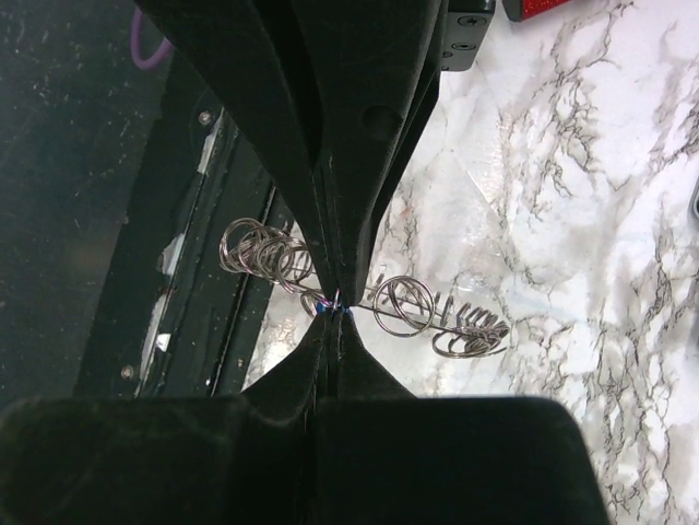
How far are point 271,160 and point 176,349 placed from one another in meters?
0.330

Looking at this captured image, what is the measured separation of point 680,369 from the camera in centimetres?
33.6

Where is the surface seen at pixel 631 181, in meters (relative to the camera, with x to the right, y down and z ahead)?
(0.229, -0.069, 0.347)

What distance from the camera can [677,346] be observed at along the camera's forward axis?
1.105 feet

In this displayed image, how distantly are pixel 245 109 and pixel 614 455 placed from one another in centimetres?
38.6

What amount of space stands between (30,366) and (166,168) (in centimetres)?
22.4

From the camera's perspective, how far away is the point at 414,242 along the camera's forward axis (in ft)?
1.194

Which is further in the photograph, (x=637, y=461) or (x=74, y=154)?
(x=74, y=154)

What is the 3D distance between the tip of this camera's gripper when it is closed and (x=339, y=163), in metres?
0.067

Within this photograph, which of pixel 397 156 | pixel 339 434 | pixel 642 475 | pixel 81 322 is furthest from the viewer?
pixel 81 322

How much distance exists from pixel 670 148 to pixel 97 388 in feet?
1.752

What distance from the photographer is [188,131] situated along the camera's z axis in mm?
389

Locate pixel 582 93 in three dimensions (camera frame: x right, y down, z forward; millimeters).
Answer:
(193, -143, 355)

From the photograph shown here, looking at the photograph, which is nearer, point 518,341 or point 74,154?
point 518,341

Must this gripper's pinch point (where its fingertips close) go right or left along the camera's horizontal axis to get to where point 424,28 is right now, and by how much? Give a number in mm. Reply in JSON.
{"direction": "right", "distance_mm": 17}

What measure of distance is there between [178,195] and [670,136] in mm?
421

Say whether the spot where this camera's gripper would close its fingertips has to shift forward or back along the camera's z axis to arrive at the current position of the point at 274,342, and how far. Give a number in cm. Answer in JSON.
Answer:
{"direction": "forward", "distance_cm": 22.4}

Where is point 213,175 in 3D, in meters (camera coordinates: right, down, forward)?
(-0.125, -0.080, 0.386)

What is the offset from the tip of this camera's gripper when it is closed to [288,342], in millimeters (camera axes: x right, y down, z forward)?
(-49, 48, 222)

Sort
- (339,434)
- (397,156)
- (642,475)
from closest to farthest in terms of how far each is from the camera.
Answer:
(339,434) → (397,156) → (642,475)

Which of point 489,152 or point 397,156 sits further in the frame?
point 489,152

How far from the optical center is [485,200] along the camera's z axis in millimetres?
359

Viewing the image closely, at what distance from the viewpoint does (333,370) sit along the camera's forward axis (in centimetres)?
9.5

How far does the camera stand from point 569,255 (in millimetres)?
349

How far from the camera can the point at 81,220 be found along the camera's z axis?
39.7 centimetres

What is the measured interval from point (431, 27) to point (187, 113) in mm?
380

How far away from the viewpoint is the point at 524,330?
350 mm
